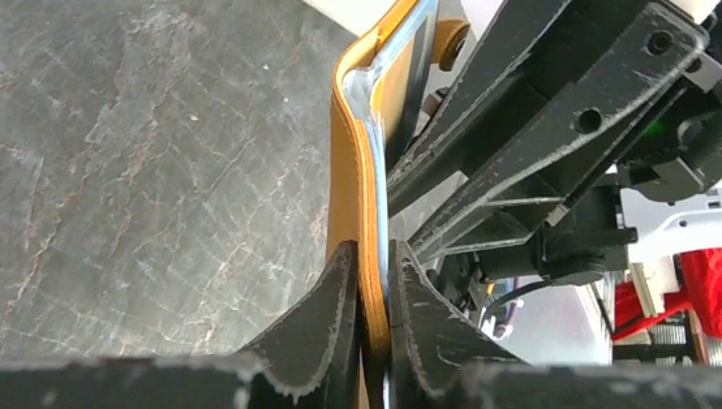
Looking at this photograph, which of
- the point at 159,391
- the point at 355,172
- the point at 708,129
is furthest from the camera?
the point at 708,129

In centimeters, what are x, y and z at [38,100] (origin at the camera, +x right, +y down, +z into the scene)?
(-12.7, -4.1, 22.4)

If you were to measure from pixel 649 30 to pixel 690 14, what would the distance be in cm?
2.6

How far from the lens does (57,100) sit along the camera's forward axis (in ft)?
0.757

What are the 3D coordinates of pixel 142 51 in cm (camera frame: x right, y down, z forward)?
(-10.4, -7.3, 27.0)

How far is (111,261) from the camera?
0.240m

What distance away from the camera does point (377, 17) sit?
39.1cm

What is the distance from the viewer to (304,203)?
0.353m

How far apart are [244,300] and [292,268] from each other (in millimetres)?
43

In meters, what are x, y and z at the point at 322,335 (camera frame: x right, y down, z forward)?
(-0.006, 0.020, 0.086)

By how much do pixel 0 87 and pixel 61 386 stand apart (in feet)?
0.724

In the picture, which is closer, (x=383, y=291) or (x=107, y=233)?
(x=383, y=291)

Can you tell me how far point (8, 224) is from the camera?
20.8 centimetres

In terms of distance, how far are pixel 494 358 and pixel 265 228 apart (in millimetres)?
256

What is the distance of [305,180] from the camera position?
35.9 cm

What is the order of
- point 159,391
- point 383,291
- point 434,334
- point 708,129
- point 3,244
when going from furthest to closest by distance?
point 708,129 → point 3,244 → point 383,291 → point 434,334 → point 159,391

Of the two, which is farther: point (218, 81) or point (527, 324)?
point (527, 324)

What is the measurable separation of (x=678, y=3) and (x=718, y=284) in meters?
1.334

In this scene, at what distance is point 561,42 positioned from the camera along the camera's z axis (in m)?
0.196

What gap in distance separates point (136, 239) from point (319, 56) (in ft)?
0.656

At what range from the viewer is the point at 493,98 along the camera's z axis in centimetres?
19.5

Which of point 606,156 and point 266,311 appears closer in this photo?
point 606,156

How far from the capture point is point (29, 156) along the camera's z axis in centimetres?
21.8
